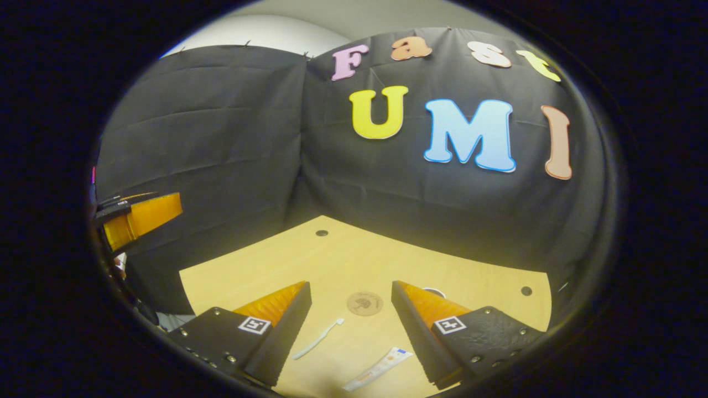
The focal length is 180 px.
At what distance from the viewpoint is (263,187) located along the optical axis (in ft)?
3.826

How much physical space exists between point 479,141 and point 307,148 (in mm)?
1014

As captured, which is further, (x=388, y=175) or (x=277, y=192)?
(x=277, y=192)

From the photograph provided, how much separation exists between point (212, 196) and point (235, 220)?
25.4 centimetres

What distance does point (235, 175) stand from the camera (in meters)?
1.010

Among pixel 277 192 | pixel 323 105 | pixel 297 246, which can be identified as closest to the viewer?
pixel 297 246

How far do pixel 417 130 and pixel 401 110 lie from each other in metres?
0.137

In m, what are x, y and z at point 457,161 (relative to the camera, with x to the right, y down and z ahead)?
(0.395, -0.229, 0.562)

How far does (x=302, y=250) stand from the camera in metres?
0.604

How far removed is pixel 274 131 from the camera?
3.593 ft

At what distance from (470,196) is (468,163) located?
13.7 centimetres

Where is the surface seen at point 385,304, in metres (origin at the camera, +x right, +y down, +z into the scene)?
(0.082, 0.235, 0.374)

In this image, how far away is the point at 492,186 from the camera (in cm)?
48.4

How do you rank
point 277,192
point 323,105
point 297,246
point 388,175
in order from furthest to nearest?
point 277,192 → point 323,105 → point 388,175 → point 297,246

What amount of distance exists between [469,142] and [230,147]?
1.309 m

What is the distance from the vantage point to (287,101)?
102.3 cm

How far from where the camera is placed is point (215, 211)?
37.89 inches

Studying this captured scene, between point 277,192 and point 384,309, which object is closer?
point 384,309

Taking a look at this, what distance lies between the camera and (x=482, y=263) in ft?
1.700

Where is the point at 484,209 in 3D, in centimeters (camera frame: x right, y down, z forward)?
(48.1, -2.9, 52.2)

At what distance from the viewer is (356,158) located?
90.0 centimetres

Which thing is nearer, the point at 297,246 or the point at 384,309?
the point at 384,309

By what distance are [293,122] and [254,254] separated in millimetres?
1045
